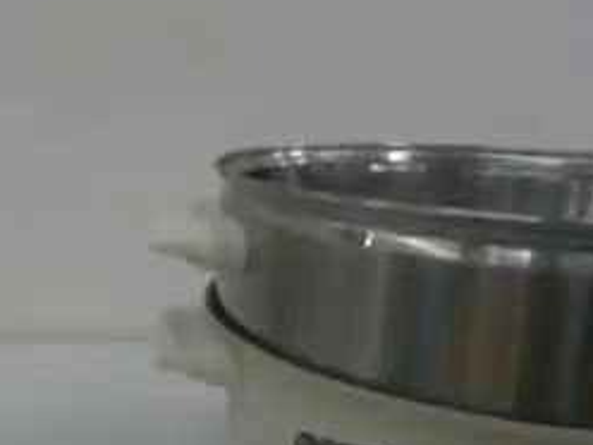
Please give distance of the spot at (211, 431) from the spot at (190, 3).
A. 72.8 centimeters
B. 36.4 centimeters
B

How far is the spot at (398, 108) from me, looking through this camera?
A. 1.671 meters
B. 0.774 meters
B

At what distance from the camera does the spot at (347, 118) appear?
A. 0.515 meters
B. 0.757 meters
B

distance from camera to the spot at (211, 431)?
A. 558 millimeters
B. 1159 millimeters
A

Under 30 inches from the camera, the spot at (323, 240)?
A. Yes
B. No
A

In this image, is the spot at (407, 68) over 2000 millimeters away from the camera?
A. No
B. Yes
A

